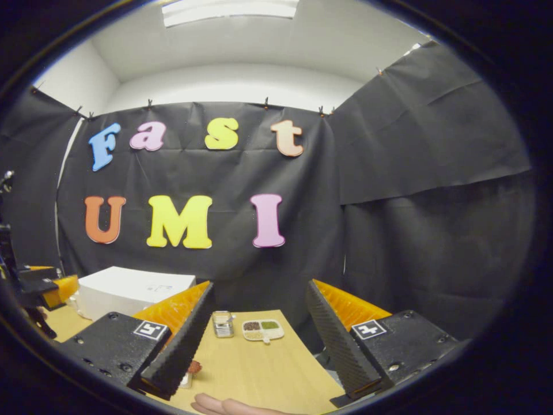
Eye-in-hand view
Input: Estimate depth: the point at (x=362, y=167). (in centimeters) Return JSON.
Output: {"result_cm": 87.3}
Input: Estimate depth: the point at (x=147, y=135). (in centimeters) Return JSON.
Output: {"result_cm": 86.0}
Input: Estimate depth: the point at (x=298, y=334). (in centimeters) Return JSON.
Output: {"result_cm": 84.6}
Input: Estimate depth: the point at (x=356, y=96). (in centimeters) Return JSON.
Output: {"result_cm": 87.0}
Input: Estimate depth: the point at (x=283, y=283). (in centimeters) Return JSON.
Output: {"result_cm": 90.0}
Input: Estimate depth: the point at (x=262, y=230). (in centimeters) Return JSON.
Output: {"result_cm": 92.6}
